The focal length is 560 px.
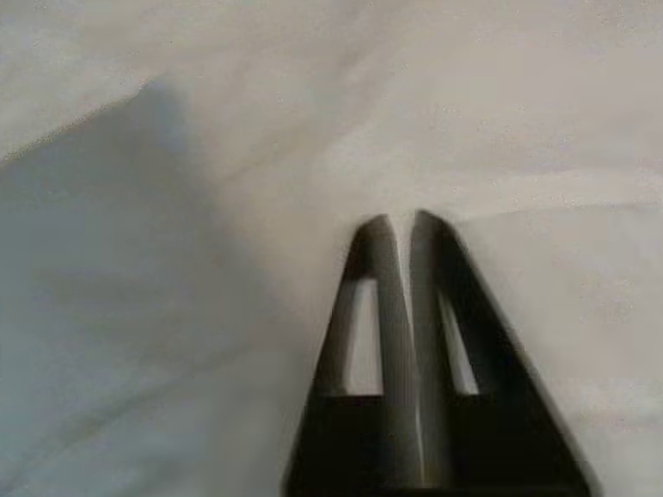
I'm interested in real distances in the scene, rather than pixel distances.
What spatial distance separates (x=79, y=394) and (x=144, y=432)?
0.04m

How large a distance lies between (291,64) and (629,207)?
1.334ft

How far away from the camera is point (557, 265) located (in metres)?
0.53

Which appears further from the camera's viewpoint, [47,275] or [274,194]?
[274,194]

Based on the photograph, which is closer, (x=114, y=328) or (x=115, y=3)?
(x=114, y=328)

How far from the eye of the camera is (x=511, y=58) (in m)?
0.50

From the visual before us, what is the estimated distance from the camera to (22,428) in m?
0.30

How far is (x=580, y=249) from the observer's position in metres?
0.54

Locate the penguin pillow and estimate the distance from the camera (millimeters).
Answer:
[25,299], 343 millimeters

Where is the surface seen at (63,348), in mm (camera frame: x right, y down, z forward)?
(-152, 57, 325)

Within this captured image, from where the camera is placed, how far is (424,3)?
0.53 metres

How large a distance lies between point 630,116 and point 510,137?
4.36 inches

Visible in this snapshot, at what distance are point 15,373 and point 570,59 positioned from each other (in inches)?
19.31

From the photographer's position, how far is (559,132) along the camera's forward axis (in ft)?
1.70

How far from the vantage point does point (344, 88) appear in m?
0.57

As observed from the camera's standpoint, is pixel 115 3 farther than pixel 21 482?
Yes

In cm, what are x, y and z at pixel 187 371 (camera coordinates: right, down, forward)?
(-8.3, 7.1, 33.0)

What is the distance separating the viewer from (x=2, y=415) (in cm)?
30.4
